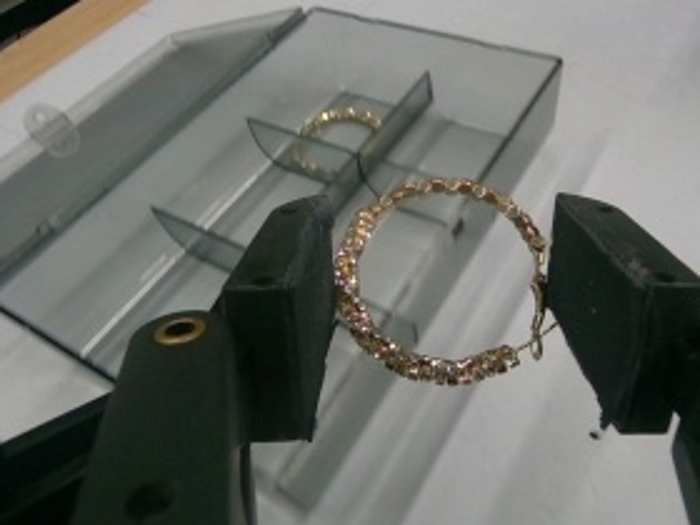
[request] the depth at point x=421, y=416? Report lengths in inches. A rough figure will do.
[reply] 7 inches
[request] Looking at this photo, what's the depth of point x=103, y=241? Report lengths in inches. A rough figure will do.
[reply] 10 inches
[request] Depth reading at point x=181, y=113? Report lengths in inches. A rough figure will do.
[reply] 9 inches
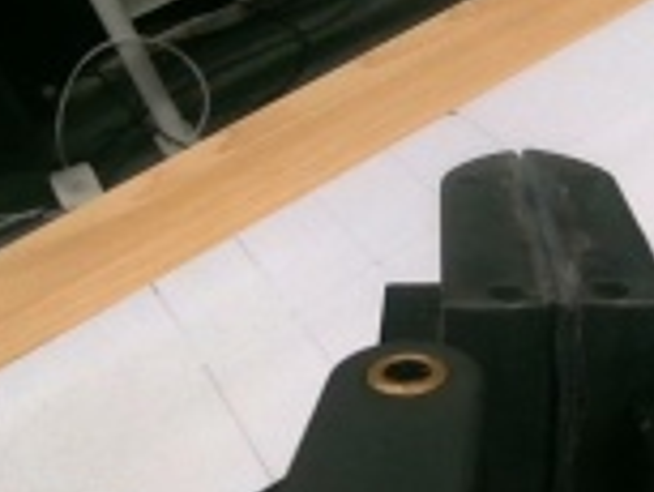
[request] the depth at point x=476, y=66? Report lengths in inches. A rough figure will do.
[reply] 15 inches
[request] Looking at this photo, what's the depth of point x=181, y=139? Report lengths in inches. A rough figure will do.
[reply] 65 inches
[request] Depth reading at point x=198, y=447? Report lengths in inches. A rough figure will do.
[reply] 10 inches
